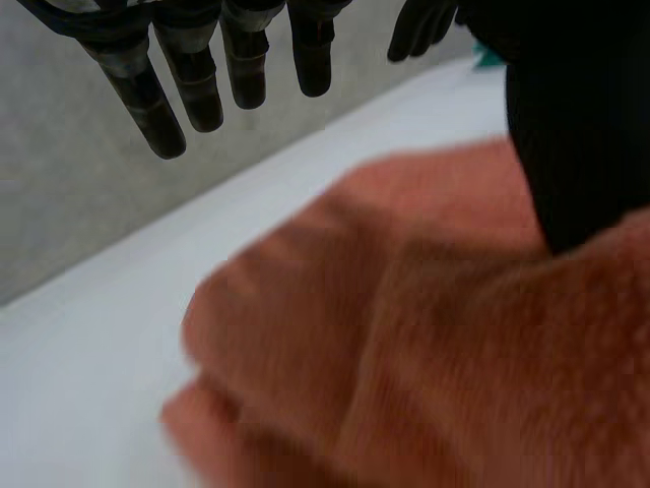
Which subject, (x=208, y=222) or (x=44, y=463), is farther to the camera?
(x=208, y=222)

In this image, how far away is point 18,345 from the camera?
1.204 feet

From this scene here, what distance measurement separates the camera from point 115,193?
580 mm

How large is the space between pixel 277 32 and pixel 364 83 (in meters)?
0.196

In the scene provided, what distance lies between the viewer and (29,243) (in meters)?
0.535

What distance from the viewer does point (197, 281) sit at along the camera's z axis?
0.328 m

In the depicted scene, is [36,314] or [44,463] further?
[36,314]

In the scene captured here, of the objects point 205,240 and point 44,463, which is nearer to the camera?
point 44,463

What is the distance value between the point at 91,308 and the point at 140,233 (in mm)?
237

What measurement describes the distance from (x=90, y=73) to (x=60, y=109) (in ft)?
0.208

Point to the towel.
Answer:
(406,337)

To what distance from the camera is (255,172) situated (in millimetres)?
629

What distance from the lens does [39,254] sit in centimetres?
54.3

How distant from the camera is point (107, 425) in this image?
0.209 meters

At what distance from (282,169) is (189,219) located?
145mm

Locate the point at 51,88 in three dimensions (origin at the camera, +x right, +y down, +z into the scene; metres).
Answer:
(-0.360, -0.208, 0.518)

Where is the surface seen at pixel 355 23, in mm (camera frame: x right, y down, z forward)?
(56, -420, 745)

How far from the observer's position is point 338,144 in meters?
0.558
